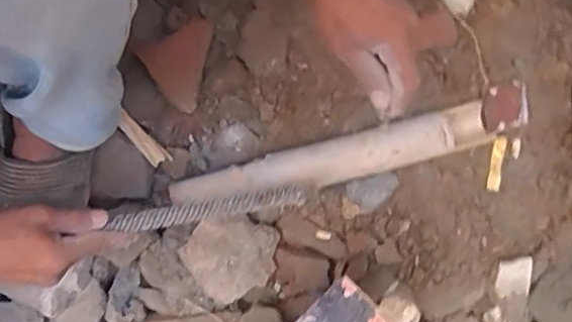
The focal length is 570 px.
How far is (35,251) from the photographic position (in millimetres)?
464

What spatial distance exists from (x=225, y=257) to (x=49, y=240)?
0.673ft

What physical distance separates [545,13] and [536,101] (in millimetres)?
99

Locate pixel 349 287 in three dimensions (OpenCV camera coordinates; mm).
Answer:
(55, 111, 508)

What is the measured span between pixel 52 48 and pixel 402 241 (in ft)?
1.614

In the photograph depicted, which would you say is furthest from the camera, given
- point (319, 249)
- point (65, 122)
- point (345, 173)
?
point (319, 249)

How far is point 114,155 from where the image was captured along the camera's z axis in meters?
0.624

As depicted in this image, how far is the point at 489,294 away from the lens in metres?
0.669

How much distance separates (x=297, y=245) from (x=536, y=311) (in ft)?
0.956

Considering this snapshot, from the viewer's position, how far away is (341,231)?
659mm

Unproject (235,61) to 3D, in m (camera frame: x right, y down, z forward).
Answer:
(-0.057, -0.113, 0.640)

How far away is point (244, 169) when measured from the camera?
1.954 ft

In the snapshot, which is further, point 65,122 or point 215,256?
point 215,256

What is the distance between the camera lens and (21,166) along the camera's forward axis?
1.785 ft

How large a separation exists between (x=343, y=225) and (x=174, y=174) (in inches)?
7.95

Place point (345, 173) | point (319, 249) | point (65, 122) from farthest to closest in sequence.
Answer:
point (319, 249) > point (345, 173) > point (65, 122)

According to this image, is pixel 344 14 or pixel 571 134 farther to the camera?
pixel 571 134

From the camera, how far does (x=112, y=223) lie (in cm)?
52.4

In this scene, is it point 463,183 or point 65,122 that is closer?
point 65,122

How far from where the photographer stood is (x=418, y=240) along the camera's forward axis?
65.6 centimetres

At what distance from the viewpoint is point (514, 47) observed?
66.6cm

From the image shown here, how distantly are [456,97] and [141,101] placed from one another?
35.4 cm

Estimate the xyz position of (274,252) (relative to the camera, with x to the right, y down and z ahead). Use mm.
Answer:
(-14, 102, 636)
